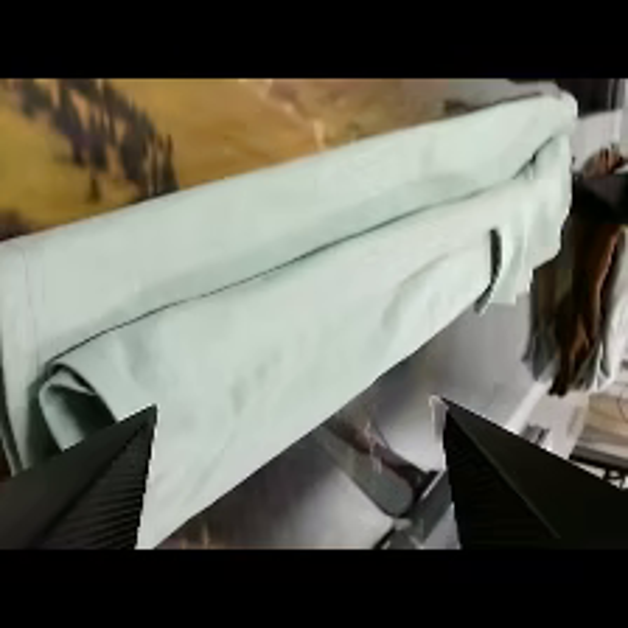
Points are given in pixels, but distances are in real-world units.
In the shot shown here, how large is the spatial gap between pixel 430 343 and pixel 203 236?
30.3 centimetres

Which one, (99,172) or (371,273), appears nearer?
(99,172)

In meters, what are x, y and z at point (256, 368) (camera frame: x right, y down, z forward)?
(-0.017, 0.021, 0.313)

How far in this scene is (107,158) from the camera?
0.25 metres

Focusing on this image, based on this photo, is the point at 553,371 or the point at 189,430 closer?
the point at 189,430

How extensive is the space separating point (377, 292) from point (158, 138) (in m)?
0.18

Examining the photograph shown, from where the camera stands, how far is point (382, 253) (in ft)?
1.32

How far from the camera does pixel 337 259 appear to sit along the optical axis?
1.195ft

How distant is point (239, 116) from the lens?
312 mm

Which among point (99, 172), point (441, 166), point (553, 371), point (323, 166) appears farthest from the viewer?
point (553, 371)

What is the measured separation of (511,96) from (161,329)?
472mm

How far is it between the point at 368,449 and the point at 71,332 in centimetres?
13.6

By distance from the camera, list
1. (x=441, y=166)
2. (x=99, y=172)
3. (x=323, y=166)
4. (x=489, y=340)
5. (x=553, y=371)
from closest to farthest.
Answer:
(x=99, y=172) → (x=323, y=166) → (x=441, y=166) → (x=489, y=340) → (x=553, y=371)

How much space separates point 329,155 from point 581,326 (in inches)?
28.93

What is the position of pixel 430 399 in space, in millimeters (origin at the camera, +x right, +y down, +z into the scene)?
(117, 64, 573)

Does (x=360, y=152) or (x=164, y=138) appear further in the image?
(x=360, y=152)

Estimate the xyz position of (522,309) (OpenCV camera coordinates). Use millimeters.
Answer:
(262, -17, 765)

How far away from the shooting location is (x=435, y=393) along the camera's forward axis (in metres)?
0.58

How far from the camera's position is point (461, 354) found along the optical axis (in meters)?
0.62

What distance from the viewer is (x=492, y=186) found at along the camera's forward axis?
0.57 meters

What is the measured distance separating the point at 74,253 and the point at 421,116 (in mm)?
314

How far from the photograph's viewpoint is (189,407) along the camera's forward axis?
278mm

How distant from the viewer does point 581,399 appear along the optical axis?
1205 mm
